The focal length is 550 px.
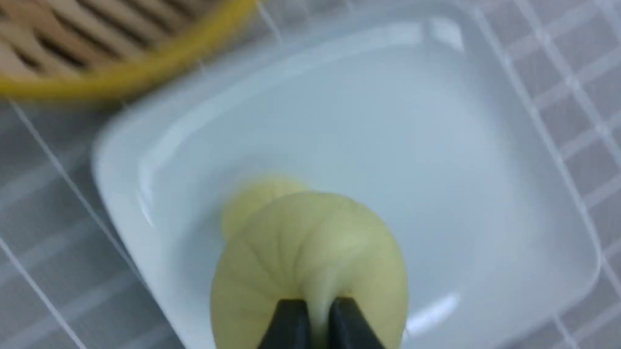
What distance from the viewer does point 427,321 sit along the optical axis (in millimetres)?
347

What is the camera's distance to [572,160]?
0.380m

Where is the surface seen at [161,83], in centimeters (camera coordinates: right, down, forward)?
(-8.7, -5.3, 32.3)

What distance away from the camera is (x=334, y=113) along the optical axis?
34.2 centimetres

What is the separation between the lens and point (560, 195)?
0.374 m

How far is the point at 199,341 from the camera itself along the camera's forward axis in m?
0.314

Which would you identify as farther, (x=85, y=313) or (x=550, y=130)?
(x=550, y=130)

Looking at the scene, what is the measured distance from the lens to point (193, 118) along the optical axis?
319mm

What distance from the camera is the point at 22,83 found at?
256 millimetres

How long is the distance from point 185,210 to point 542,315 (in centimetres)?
23.8

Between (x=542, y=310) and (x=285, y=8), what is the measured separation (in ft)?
0.832

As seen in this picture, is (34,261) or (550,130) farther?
(550,130)

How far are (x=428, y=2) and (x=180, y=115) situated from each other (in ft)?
0.583

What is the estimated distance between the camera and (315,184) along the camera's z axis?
0.337 meters

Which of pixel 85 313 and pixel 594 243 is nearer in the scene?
pixel 85 313

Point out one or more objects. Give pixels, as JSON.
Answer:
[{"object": "pale yellow steamed bun", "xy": [310, 256]}]

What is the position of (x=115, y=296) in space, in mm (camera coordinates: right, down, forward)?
(-113, 71, 316)

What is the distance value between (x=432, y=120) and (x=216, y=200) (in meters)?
0.145
